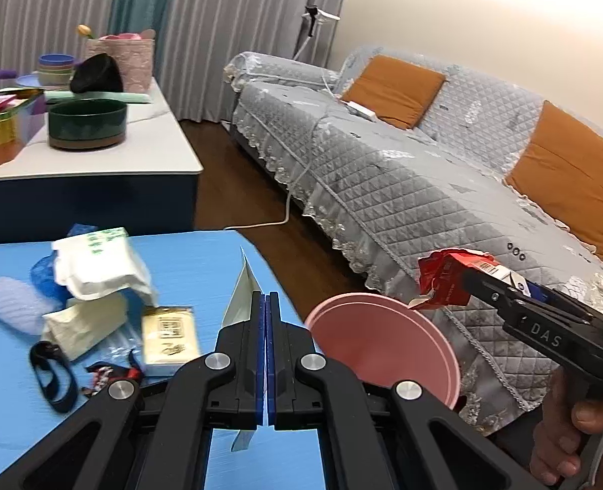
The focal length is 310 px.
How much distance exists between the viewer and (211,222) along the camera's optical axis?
106.1cm

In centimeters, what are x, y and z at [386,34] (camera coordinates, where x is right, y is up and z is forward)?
(60.9, 136.7, 163.8)

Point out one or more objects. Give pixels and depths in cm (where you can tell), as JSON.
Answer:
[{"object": "white tissue pack", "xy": [100, 262], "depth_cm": 23.7}, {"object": "white low table", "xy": [146, 147], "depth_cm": 42.6}, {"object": "cable", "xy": [287, 210]}, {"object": "basin", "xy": [380, 347], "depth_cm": 52.7}, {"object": "grey sofa", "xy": [415, 177], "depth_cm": 71.2}, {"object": "black strap", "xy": [50, 370], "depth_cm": 19.3}]

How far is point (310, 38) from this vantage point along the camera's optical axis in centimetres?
192.6

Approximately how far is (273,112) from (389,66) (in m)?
0.741

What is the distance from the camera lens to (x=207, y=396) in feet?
0.222

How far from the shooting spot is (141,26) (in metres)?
1.408

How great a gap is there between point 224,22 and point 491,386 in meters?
2.402

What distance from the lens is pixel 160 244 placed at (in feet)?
1.316

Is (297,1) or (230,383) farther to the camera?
(297,1)

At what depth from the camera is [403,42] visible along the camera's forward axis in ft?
5.032

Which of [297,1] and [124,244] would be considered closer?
[124,244]

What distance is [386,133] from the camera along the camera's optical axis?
108.6 cm

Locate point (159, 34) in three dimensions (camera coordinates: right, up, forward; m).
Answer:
(-0.921, 1.411, 1.538)

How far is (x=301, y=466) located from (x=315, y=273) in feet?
2.559

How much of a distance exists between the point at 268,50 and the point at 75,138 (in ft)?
7.000

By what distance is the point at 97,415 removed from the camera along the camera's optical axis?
0.051m

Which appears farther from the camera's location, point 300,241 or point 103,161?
point 300,241
